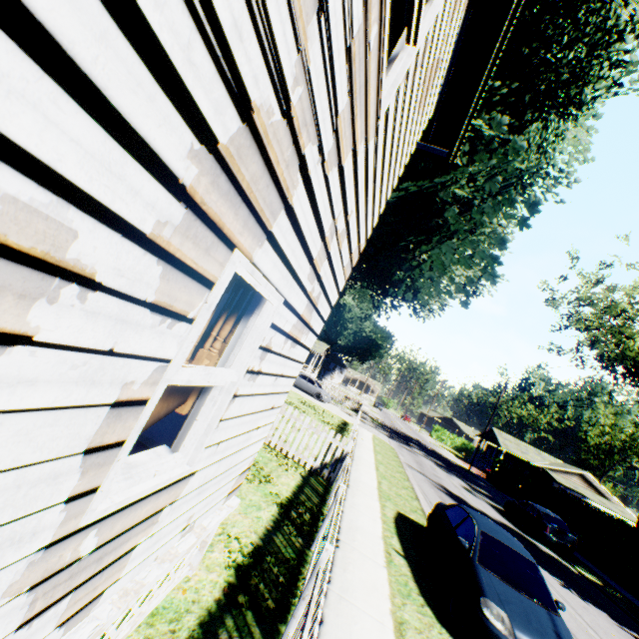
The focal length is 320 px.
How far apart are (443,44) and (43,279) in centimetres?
505

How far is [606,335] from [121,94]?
34.5m

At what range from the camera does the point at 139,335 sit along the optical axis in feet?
4.53

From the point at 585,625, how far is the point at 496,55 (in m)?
14.6

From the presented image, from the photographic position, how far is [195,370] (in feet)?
6.53

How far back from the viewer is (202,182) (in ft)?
4.33

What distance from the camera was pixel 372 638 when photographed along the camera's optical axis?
457cm

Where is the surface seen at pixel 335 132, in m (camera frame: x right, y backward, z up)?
(0.12, -2.27, 1.33)

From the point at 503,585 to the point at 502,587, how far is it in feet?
0.33

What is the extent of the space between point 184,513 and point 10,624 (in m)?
1.49

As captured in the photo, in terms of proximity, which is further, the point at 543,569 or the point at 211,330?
the point at 543,569

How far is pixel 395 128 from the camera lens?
12.0 feet

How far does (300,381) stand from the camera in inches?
1222

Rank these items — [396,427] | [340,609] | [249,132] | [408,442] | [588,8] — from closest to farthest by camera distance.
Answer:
[249,132] < [340,609] < [588,8] < [408,442] < [396,427]

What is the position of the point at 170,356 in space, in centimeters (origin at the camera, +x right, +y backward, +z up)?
(-77, -165, -19)

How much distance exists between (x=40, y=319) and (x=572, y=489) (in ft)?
178

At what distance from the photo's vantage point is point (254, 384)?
3.07 metres

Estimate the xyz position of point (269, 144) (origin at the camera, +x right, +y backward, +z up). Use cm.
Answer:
(-26, -162, 89)

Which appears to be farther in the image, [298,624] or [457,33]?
[457,33]

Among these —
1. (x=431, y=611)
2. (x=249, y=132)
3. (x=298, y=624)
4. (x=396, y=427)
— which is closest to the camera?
(x=249, y=132)

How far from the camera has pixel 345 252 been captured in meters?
4.07

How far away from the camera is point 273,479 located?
327 inches
